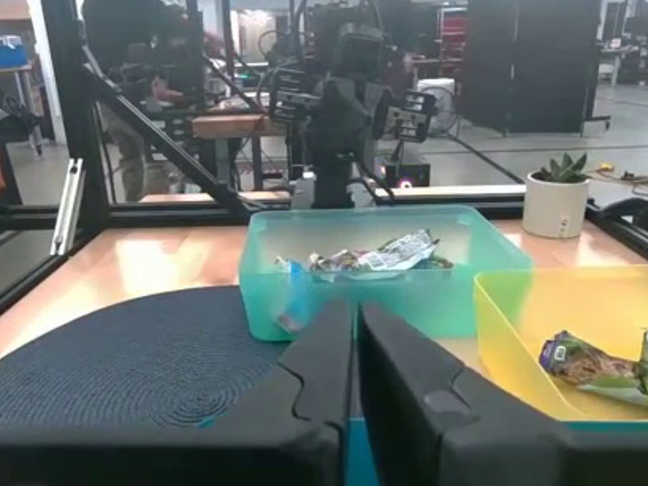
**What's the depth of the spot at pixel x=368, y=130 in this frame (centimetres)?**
Around 56.9 cm.

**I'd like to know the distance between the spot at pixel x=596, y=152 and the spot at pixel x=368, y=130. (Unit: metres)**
Around 5.042 m.

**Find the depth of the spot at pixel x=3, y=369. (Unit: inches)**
Around 16.4 in.

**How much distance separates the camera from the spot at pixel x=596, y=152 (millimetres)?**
Around 4879 mm.

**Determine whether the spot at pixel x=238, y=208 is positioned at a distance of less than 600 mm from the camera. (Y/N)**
N.

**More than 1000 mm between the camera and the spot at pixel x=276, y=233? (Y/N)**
N.

